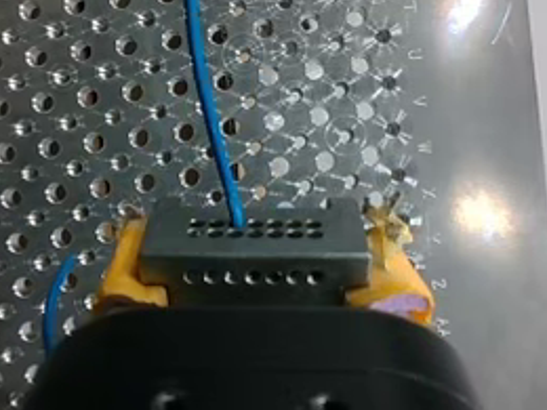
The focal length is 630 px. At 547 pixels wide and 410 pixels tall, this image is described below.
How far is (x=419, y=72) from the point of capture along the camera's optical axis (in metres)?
0.275

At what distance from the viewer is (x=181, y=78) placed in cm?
27.5

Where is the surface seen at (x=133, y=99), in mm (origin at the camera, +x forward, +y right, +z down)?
(277, -62, -47)

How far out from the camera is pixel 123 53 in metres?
0.274

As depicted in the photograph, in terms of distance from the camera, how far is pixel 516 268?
0.915 ft

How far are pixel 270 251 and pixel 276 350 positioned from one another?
3.7 centimetres

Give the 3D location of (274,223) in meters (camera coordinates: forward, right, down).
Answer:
(0.125, 0.000, 0.004)

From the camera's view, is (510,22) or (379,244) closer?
(379,244)

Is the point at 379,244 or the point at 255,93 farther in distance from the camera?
the point at 255,93

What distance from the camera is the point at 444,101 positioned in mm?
276

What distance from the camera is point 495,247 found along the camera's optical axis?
0.913 feet

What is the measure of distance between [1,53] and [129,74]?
57 millimetres

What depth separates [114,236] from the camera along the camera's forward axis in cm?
27.8

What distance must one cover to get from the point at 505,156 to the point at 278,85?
103 mm

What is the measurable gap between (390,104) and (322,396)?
21.7cm

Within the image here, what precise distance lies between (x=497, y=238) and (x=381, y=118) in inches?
2.86

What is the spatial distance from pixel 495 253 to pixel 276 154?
0.105m

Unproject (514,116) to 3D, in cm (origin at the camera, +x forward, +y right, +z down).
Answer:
(27.6, 10.4, -3.8)

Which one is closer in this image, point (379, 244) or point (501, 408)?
point (379, 244)

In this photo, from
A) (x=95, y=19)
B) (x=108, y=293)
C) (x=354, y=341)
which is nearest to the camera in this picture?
(x=354, y=341)

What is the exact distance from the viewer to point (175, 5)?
27.3cm

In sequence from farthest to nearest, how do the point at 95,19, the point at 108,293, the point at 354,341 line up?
1. the point at 95,19
2. the point at 108,293
3. the point at 354,341

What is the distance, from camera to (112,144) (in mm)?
276
